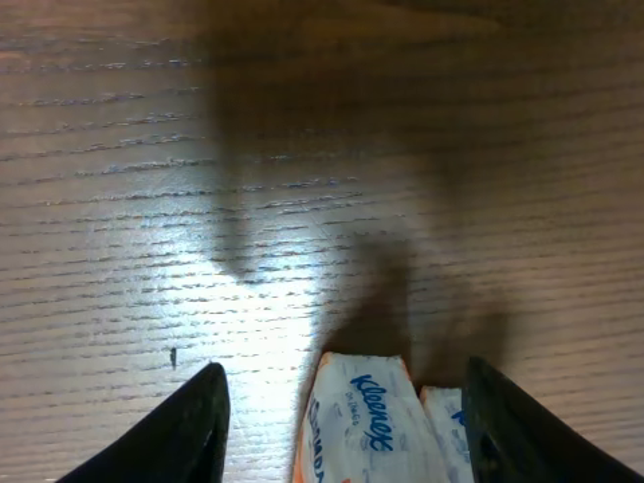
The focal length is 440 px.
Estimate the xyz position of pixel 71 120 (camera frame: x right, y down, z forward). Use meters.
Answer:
(-0.056, -0.027, 0.098)

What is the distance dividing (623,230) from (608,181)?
0.63 inches

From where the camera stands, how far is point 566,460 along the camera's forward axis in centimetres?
5.5

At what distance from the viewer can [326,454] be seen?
0.325ft

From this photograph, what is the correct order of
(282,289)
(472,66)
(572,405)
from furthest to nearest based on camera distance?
(572,405) → (282,289) → (472,66)

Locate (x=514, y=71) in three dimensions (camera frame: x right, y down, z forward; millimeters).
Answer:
(45, -39, 98)

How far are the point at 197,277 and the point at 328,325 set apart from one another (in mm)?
38

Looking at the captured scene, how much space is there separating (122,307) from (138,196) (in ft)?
0.106

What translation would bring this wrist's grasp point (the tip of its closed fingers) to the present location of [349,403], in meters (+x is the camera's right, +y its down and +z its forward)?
(0.004, 0.006, 0.013)

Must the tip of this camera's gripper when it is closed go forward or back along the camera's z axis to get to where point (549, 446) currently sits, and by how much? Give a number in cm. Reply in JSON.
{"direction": "back", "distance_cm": 3.6}

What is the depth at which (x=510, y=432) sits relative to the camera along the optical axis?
0.222 feet

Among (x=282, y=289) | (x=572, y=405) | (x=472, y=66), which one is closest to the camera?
(x=472, y=66)

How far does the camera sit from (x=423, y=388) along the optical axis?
5.29 inches

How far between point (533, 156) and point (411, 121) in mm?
33

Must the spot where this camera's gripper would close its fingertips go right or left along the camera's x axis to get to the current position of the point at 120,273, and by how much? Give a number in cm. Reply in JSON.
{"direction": "left", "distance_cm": 5.5}

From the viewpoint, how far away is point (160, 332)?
12.2 cm

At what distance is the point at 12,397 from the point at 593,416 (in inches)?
7.21

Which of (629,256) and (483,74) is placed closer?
(483,74)

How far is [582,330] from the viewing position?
0.129 metres

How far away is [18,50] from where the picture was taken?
92mm

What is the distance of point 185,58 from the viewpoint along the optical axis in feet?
0.309

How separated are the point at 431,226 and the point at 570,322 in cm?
5.6

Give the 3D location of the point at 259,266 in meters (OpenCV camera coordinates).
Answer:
(-0.016, 0.006, 0.115)

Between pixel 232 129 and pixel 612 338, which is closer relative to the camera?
pixel 232 129

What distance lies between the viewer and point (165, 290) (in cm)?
11.7

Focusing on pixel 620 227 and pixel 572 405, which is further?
pixel 572 405

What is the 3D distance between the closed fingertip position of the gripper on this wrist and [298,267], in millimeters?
36
